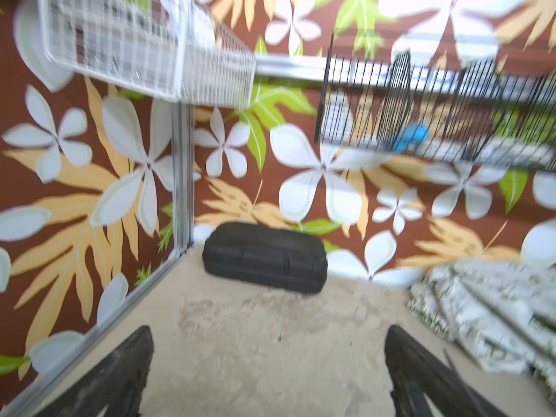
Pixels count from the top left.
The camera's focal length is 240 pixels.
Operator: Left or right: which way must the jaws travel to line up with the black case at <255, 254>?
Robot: left
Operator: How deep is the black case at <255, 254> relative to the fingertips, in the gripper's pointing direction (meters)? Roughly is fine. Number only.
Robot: 0.30
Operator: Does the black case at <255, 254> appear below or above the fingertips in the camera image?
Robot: above
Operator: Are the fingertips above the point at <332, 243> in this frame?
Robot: no
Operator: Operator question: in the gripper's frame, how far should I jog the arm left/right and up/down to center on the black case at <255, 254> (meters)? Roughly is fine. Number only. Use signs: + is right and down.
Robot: (-0.03, 0.19)
